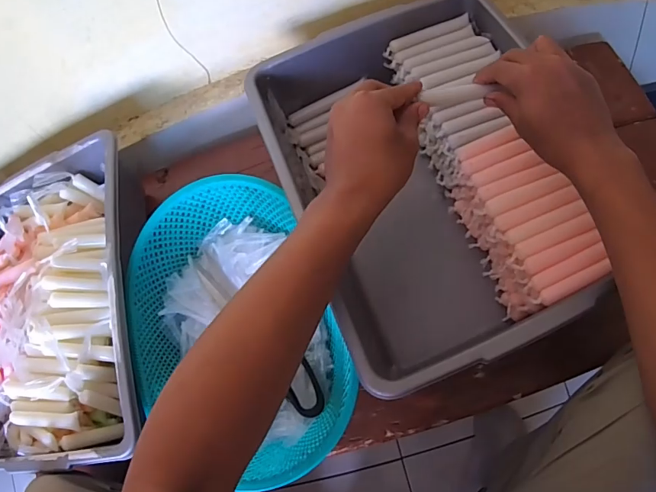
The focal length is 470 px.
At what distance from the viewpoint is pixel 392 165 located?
0.37 m

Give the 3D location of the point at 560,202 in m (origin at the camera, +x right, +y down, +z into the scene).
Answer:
(0.217, -0.043, 0.400)

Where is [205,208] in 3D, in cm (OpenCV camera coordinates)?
(-13.6, -4.3, 50.9)

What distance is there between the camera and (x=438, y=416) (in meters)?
0.46

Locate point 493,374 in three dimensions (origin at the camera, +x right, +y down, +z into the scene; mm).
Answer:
(176, 135, 462)

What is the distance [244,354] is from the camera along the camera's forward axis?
0.29 m

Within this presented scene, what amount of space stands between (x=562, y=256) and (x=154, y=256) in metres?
0.42

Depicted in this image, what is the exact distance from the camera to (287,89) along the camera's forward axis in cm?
53.9

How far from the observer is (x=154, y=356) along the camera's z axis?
464 mm

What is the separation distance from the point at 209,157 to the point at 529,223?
0.44 meters

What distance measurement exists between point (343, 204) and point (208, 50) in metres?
0.36

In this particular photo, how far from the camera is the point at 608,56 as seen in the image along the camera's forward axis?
22.53 inches

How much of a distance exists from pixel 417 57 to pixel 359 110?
19.6cm

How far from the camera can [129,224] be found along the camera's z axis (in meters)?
0.62

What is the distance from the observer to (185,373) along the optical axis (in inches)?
11.47

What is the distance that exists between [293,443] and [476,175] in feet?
1.04

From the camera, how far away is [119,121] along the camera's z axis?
24.63 inches
